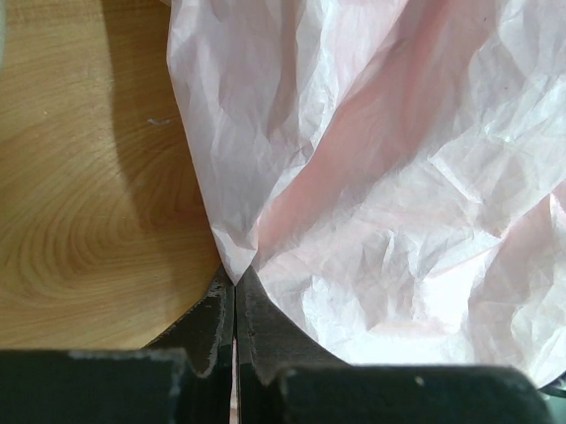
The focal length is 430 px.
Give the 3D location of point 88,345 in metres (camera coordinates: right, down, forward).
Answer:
(-0.064, 0.044, 0.133)

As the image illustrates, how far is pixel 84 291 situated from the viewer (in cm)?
12.6

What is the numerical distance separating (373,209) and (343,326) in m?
0.047

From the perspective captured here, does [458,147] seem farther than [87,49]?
Yes

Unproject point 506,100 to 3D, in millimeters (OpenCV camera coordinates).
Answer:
(67, -34, 136)

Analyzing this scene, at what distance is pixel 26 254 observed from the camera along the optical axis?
0.367 ft

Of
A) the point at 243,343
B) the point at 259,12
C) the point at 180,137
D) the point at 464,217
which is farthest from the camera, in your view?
the point at 464,217

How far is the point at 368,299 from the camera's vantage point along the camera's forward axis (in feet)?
0.519

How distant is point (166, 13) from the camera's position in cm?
11.7

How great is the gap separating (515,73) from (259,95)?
0.080 metres

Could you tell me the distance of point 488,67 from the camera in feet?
0.441

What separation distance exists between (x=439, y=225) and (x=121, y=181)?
0.107m

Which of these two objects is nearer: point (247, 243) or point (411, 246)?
point (247, 243)

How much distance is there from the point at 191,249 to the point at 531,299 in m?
0.135

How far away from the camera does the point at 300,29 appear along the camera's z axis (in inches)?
4.00

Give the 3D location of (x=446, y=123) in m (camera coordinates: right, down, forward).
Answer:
(0.051, -0.027, 0.139)

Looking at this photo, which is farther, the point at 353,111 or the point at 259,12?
the point at 353,111

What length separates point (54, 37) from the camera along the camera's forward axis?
0.331 ft

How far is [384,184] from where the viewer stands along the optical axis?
0.141 meters

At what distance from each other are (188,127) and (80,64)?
32mm

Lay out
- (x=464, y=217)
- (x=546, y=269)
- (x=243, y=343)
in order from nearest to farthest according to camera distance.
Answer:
1. (x=243, y=343)
2. (x=464, y=217)
3. (x=546, y=269)

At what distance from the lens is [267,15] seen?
10.4cm

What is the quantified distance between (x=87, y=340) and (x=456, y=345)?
14.3cm
